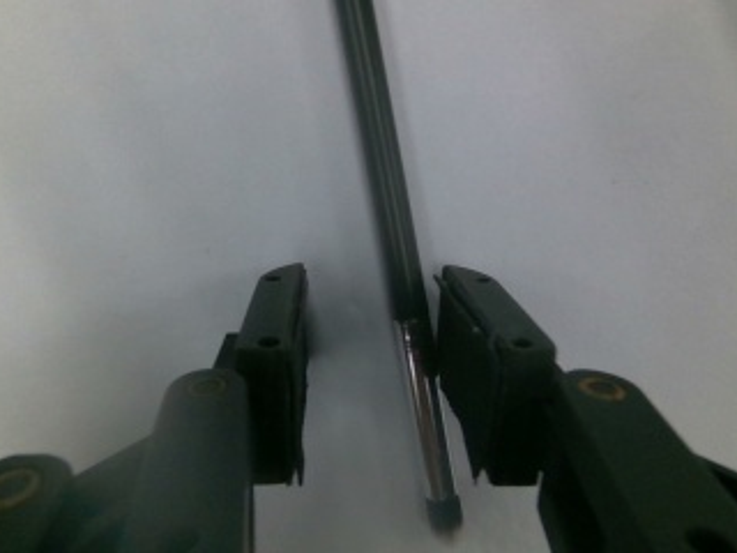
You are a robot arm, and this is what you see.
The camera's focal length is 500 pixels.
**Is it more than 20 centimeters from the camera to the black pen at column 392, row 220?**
No.

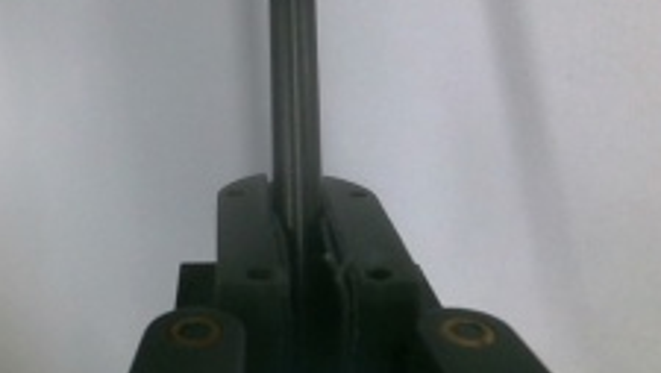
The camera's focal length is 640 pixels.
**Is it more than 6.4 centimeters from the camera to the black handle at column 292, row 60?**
Yes.

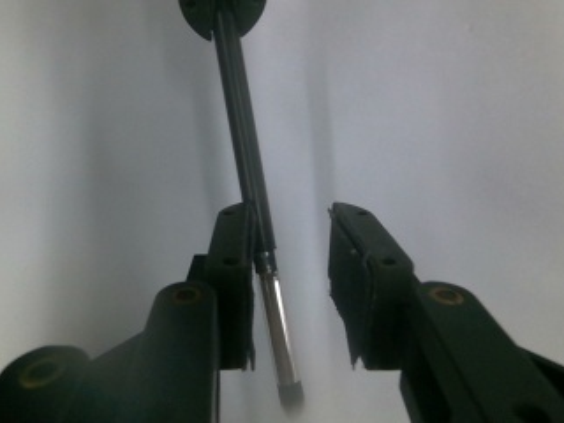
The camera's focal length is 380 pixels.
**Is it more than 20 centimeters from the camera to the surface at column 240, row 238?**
No.

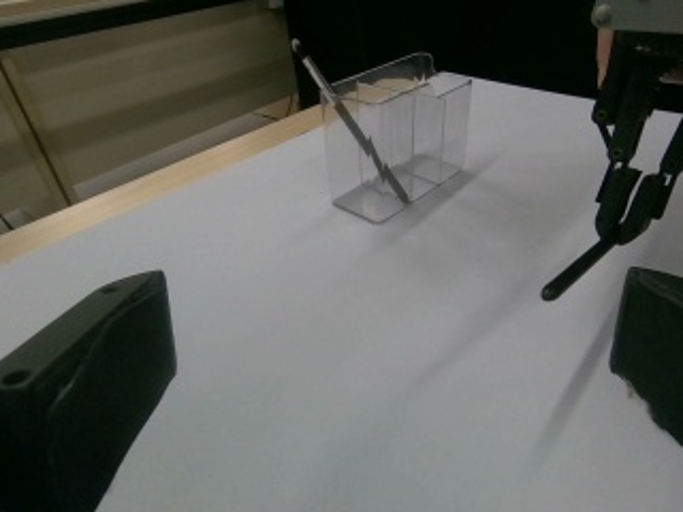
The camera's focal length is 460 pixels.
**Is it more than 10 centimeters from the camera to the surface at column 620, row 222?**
Yes.

